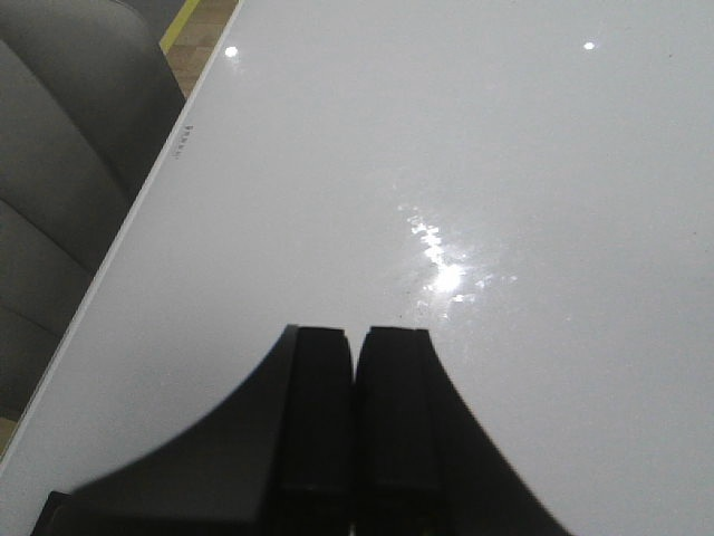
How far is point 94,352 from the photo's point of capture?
429 millimetres

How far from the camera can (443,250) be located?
17.23 inches

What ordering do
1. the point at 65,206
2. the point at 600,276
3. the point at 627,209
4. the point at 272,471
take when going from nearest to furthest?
the point at 272,471, the point at 600,276, the point at 627,209, the point at 65,206

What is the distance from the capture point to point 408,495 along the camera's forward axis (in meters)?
0.073

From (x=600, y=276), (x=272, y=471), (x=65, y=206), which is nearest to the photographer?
(x=272, y=471)

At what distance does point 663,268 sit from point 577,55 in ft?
0.820

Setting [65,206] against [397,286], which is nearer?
[397,286]

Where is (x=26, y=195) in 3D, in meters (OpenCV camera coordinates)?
(-0.352, -0.050, 0.586)

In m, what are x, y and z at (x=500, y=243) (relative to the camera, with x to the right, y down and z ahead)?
(0.113, 0.001, 0.433)

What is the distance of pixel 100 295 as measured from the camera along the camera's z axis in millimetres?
461

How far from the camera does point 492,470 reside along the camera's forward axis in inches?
3.00

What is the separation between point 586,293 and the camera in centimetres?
39.9

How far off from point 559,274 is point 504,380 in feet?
0.311

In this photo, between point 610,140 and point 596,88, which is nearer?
point 610,140

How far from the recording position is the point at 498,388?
0.369 metres

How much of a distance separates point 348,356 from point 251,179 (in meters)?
0.429

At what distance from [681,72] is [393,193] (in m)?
0.295

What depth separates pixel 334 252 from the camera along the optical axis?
45.2 centimetres

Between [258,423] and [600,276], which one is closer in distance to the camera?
[258,423]

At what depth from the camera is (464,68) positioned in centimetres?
55.9

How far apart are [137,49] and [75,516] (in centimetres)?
70.8

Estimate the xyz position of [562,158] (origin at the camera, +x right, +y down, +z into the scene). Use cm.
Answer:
(17.7, -7.3, 47.4)

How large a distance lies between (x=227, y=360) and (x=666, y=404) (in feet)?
0.982
